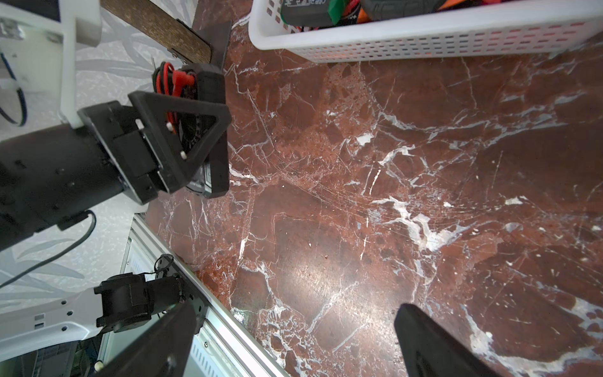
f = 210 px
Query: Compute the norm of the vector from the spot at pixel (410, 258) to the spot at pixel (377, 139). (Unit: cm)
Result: Roughly 14.0cm.
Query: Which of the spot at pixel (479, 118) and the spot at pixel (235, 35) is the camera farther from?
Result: The spot at pixel (235, 35).
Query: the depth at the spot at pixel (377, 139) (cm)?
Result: Roughly 28.1cm.
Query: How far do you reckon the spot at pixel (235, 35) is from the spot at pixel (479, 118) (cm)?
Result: Roughly 46.3cm.
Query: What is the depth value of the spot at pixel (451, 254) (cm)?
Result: Roughly 23.1cm.
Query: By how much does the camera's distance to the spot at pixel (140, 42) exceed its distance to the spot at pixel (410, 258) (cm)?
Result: Roughly 28.6cm.
